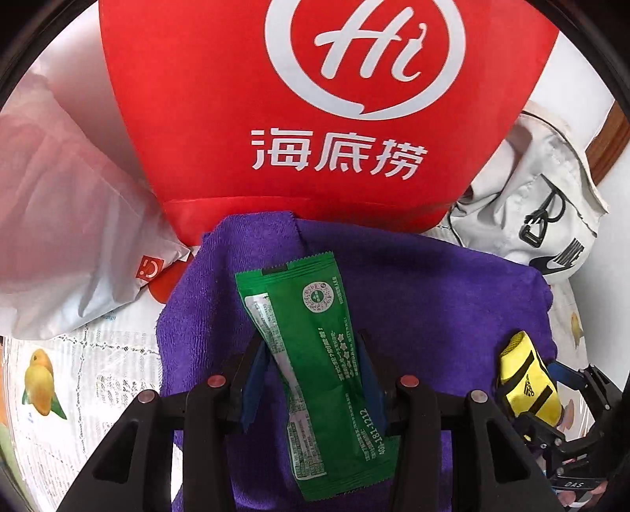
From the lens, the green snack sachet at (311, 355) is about 10.5 cm away.
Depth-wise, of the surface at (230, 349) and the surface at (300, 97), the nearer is the surface at (300, 97).
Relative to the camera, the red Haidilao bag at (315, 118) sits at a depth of 9.5 cm.
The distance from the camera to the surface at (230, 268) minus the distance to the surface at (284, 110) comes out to 5.2 cm.
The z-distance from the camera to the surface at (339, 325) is 11.0 cm.
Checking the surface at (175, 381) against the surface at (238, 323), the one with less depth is the surface at (175, 381).
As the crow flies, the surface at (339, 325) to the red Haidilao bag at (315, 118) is 9.7 cm.
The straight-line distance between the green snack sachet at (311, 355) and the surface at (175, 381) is 7.4 cm.
